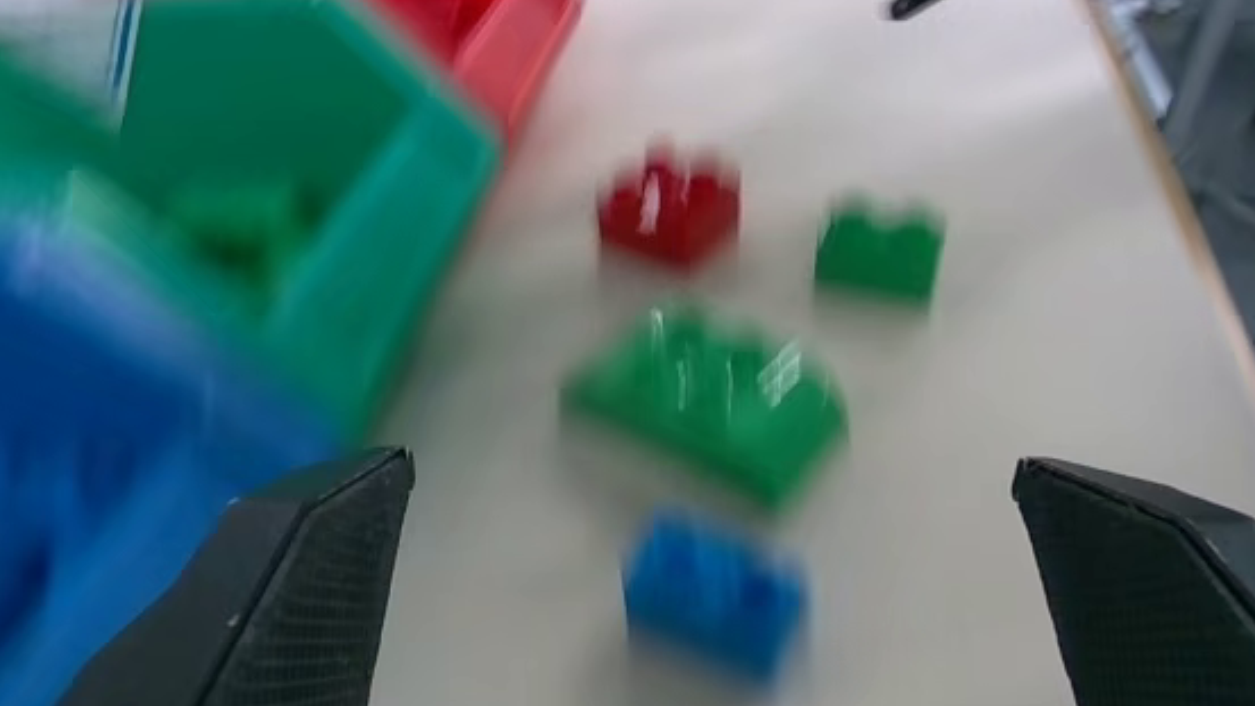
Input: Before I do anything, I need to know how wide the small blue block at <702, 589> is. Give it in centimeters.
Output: 3.3 cm
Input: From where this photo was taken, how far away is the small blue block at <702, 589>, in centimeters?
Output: 16.2 cm
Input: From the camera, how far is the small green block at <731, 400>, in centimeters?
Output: 20.0 cm
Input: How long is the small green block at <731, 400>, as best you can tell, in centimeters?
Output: 5.7 cm
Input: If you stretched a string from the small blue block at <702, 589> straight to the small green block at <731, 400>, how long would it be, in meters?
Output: 0.053 m
